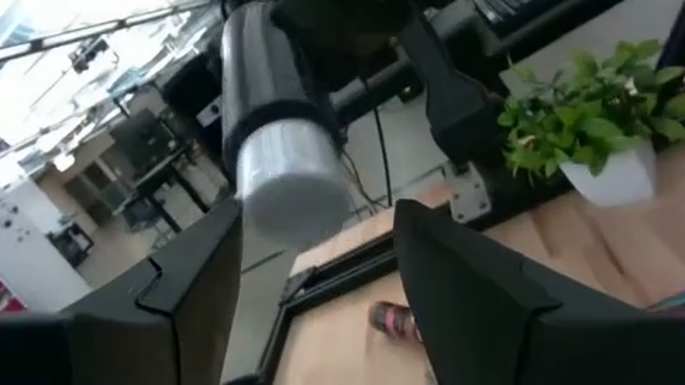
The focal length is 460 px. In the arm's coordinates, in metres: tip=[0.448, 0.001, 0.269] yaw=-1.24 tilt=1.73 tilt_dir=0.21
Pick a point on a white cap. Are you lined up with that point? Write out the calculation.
White cap: pixel (282, 168)
Spot straight below the gripper: (321, 216)
Gap right in the picture: about 0.000 m
Gap up in the picture: about -0.005 m, after correcting for the viewing angle (in raw pixels, the point is above the landing spot)
Picture right, in the arm's axes = (cos(yaw), sin(yaw)) = (cos(-1.24), sin(-1.24)) = (0.325, -0.946)
Picture up, in the arm's axes = (-sin(yaw), cos(yaw)) = (0.946, 0.325)
Move = gap right * picture right + gap up * picture up = 0.000 * (0.325, -0.946) + (-0.005) * (0.946, 0.325) = (-0.005, -0.002) m
Target = tip + move = (0.448, 0.001) + (-0.005, -0.002) = (0.443, -0.001) m
Distance to move = sqrt((-0.005)^2 + (-0.002)^2) = 0.005 m
Lined up (within 0.02 m)? 0.005 < 0.02, so yes
